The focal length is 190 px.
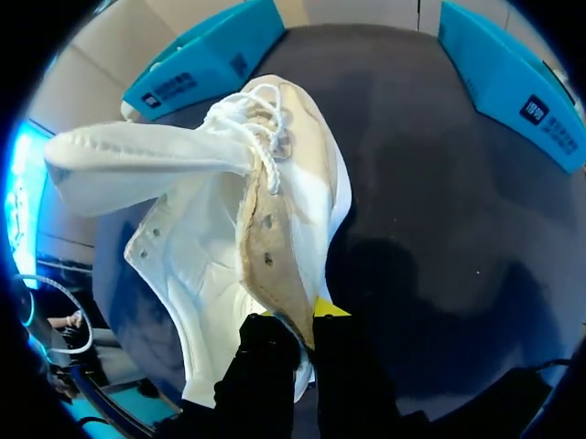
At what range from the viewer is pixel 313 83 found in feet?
0.792

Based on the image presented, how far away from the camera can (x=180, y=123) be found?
310mm

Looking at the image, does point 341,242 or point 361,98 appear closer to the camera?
point 341,242

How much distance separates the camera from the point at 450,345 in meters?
0.133

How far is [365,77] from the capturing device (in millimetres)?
224

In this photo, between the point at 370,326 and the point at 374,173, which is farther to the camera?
the point at 374,173

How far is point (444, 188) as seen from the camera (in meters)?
0.170

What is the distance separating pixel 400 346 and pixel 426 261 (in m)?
0.091

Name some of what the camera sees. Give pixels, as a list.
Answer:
- white lace-up shoe [265, 211]

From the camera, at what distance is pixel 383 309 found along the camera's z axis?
0.163 metres

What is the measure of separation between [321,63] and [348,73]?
0.062m

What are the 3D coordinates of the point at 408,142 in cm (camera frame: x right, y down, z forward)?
(12.1, -9.8, 18.9)

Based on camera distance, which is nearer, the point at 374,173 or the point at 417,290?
the point at 417,290

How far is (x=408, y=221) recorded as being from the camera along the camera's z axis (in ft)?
0.571

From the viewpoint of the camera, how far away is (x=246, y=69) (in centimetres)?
26.5

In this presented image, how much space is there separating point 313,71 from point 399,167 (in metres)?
0.224

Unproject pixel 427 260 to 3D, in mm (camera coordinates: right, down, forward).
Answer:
(120, 35, 162)

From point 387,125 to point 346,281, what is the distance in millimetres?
188
